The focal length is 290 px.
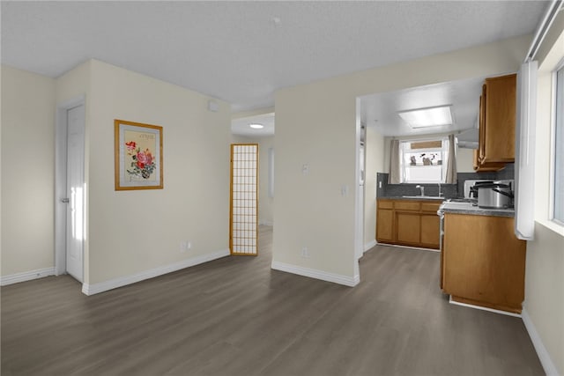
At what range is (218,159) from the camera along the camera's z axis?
4.71 meters

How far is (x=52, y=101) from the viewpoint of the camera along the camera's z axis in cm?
374

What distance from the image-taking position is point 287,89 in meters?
4.07

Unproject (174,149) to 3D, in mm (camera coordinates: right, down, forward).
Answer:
(-1480, -532, 4023)

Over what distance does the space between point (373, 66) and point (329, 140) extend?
0.97 m

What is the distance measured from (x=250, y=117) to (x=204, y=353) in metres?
4.22

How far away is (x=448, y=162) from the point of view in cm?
577

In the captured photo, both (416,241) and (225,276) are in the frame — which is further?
(416,241)

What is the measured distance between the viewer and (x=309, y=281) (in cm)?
371

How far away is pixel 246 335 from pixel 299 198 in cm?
201

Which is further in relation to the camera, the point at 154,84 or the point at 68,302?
the point at 154,84

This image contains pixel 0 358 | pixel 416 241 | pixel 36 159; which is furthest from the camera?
pixel 416 241

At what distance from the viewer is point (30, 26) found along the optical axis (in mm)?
2486

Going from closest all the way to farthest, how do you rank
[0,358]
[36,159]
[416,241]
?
[0,358] < [36,159] < [416,241]

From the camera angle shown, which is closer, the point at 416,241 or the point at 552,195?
the point at 552,195

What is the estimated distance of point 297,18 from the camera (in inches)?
92.1

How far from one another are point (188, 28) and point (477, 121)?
451 cm

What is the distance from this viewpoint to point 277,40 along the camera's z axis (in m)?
2.70

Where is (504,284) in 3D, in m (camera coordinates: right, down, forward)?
(2.09, 0.91, 2.75)

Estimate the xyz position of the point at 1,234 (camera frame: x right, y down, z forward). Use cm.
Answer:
(-323, 54, 337)

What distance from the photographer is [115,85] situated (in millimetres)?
3357

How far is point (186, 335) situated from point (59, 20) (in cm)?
275

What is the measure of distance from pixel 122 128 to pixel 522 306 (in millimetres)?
4507
